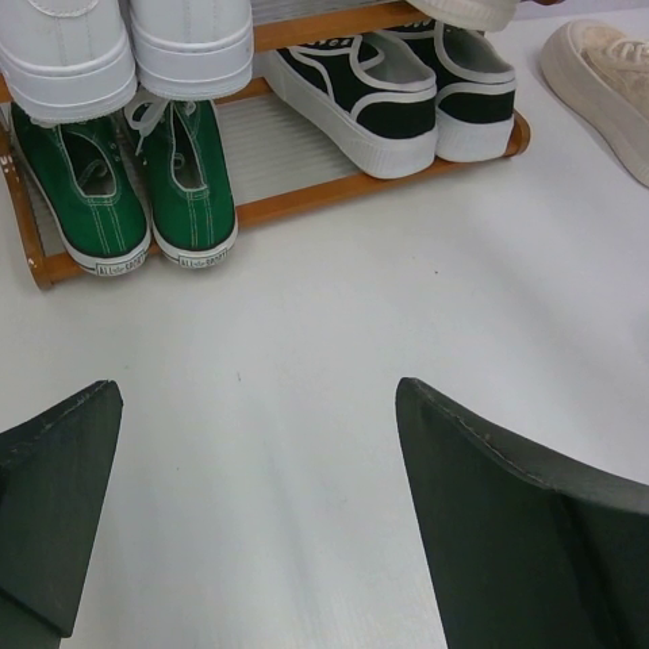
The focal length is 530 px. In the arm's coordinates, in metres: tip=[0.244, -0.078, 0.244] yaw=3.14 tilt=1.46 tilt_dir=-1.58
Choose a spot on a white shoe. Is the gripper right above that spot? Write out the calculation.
White shoe: at (464, 19)
Going straight down, the gripper lands at: (242, 552)
Error right in the image ≈ 0.143 m
Error up in the image ≈ 0.304 m
Image right, in the arm's axes = (cos(yaw), sin(yaw)) = (cos(3.14), sin(3.14)) = (-1.000, 0.002)
Image up, in the arm's axes = (-sin(yaw), cos(yaw)) = (-0.002, -1.000)
Move = error right * image right + error up * image up = 0.143 * (-1.000, 0.002) + 0.304 * (-0.002, -1.000) = (-0.144, -0.304) m
Goal = tip + move = (0.244, -0.078) + (-0.144, -0.304) = (0.100, -0.382) m
Distance to move = sqrt((-0.144)^2 + (-0.304)^2) = 0.336 m
Lined up (within 0.02 m)? 0.336 >= 0.02, so no
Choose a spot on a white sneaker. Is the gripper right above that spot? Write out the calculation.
White sneaker: at (61, 50)
Going straight down, the gripper lands at: (242, 552)
Error right in the image ≈ -0.102 m
Error up in the image ≈ 0.206 m
Image right, in the arm's axes = (cos(yaw), sin(yaw)) = (cos(3.14), sin(3.14)) = (-1.000, 0.002)
Image up, in the arm's axes = (-sin(yaw), cos(yaw)) = (-0.002, -1.000)
Move = error right * image right + error up * image up = -0.102 * (-1.000, 0.002) + 0.206 * (-0.002, -1.000) = (0.102, -0.206) m
Goal = tip + move = (0.244, -0.078) + (0.102, -0.206) = (0.346, -0.284) m
Distance to move = sqrt(0.102^2 + (-0.206)^2) = 0.230 m
Lined up (within 0.02 m)? 0.230 >= 0.02, so no
